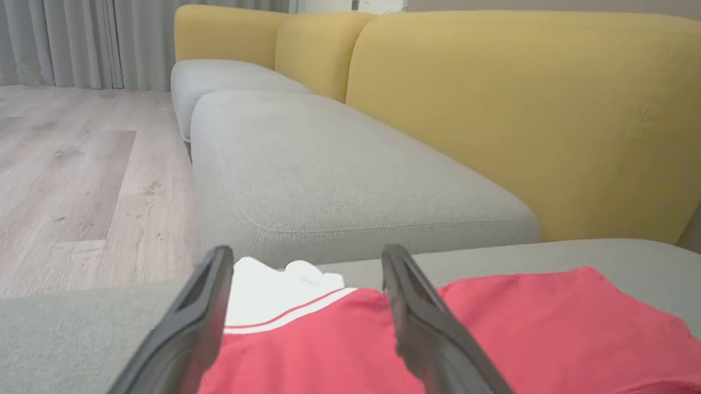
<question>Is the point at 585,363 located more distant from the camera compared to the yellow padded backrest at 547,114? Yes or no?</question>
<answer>No</answer>
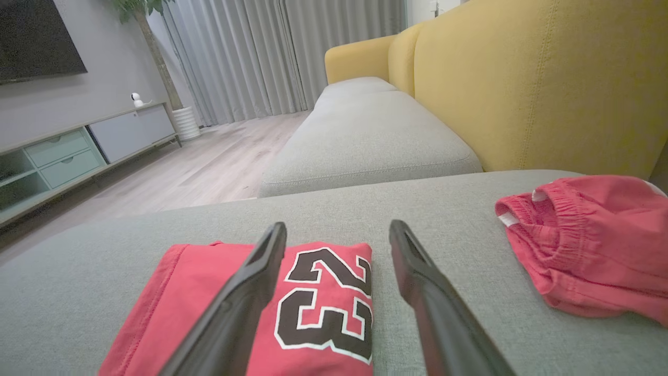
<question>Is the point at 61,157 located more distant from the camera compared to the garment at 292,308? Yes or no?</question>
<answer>Yes</answer>
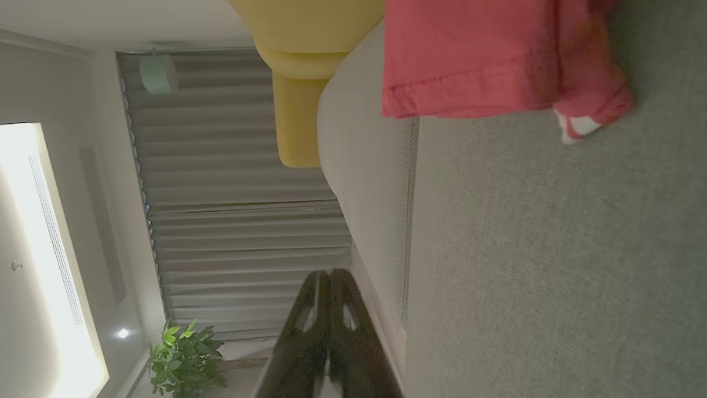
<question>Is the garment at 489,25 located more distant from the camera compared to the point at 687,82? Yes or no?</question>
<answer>Yes</answer>
